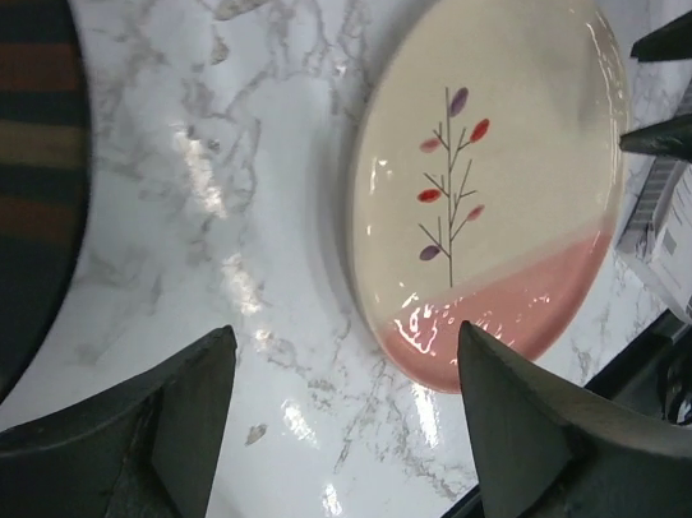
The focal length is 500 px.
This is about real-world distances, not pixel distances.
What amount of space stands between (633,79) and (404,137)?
0.193m

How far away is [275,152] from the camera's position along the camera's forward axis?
0.612ft

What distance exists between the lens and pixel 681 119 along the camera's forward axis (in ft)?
0.739

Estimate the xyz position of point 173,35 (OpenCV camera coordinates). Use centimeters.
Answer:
(-5.4, -7.0, 15.8)

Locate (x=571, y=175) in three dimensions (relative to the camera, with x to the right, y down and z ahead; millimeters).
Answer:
(130, -48, 288)

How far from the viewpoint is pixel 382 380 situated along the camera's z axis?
0.247 meters

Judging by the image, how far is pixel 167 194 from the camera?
6.60 inches

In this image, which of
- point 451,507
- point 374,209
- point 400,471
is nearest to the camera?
point 374,209

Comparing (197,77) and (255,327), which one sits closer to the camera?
(197,77)

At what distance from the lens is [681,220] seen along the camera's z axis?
0.372m

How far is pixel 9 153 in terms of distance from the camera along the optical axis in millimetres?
124

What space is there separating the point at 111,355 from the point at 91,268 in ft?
0.103

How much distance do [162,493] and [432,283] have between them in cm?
17.5

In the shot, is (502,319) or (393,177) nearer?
(393,177)

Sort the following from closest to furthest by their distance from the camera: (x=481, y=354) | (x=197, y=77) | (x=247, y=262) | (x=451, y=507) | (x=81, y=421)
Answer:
(x=81, y=421), (x=481, y=354), (x=197, y=77), (x=247, y=262), (x=451, y=507)

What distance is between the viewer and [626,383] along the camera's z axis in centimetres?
41.6

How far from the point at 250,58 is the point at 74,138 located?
70 mm

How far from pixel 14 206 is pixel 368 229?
13.1 cm

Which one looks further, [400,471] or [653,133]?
[400,471]

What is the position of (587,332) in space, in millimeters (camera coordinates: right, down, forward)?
(175, 53, 358)

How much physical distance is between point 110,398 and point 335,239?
13.2 cm

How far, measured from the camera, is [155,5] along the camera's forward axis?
153mm

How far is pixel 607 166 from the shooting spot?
30.4 centimetres
